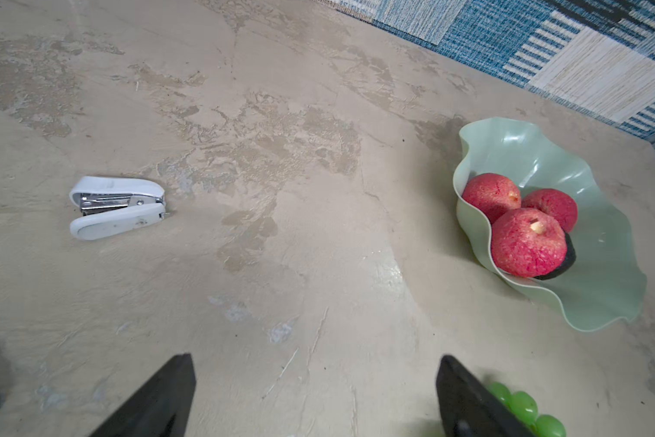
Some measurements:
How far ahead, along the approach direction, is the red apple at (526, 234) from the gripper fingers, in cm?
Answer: Roughly 14.6 centimeters ahead of the tips.
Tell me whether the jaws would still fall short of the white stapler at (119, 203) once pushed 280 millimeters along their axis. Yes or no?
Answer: No.
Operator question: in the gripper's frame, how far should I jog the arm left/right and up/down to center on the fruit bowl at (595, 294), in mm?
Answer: The gripper should go 291 millimeters right and 119 millimeters down.
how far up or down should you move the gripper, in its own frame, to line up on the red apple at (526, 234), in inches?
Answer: The TCP, moving up or down in the end effector's frame to center on the red apple at (526, 234), needs to go 1.6 inches down.
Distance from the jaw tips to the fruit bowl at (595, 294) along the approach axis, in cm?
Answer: 16.2 centimeters in the pointing direction.
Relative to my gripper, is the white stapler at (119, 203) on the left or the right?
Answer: Confirmed: left.
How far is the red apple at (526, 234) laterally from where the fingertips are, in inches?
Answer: About 7.2 inches right.
